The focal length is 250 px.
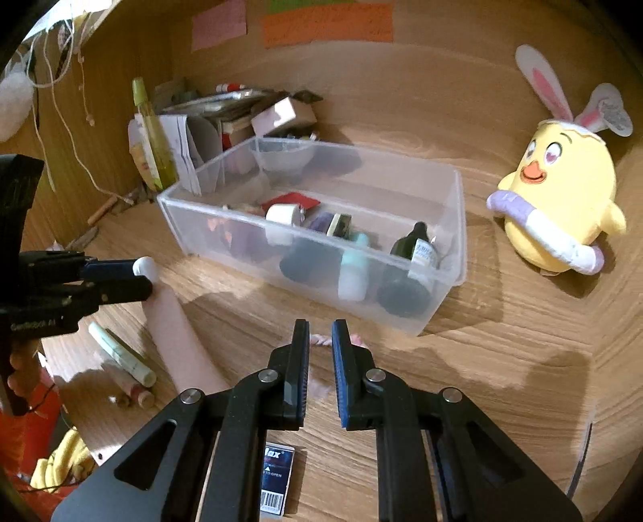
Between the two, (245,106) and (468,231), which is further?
(245,106)

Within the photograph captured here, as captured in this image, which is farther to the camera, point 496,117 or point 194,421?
point 496,117

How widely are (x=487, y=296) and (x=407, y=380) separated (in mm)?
119

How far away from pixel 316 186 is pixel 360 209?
0.07 meters

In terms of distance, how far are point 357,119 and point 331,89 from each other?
6.3cm

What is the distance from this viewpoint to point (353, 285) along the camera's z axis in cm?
16.5

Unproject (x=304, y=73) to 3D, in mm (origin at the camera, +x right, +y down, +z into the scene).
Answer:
(-19, -300, 299)

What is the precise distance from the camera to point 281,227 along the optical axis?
6.03 inches

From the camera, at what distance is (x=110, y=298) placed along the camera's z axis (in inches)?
4.76

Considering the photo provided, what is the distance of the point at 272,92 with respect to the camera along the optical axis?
13.14 inches

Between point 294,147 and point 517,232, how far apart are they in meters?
0.28

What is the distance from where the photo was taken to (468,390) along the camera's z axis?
0.14 meters

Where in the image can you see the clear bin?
(459, 225)

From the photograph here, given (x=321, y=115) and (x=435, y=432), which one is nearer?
(x=435, y=432)

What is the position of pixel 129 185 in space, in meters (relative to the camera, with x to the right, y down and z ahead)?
(-0.398, -0.173, 0.395)

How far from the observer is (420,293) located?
0.14 m

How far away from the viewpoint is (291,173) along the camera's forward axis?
309mm

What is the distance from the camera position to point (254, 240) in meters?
0.18
